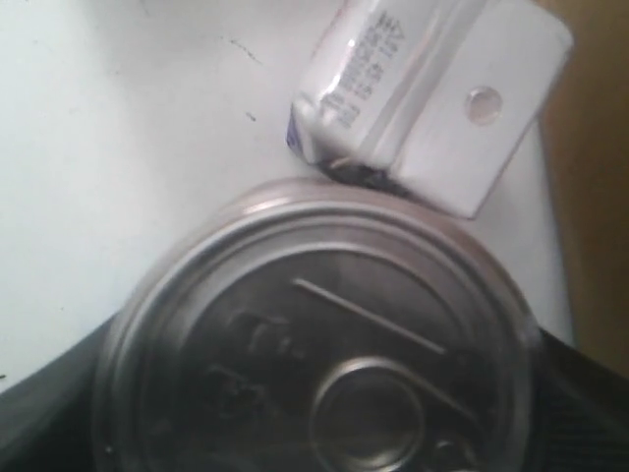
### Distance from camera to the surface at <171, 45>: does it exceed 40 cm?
no

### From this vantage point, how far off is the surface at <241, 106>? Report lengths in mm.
roughly 190 mm

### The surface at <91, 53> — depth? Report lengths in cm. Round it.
roughly 18 cm

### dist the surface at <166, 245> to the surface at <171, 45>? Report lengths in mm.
roughly 77 mm

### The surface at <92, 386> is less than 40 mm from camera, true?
no

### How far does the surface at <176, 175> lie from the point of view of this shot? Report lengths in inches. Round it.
roughly 7 in

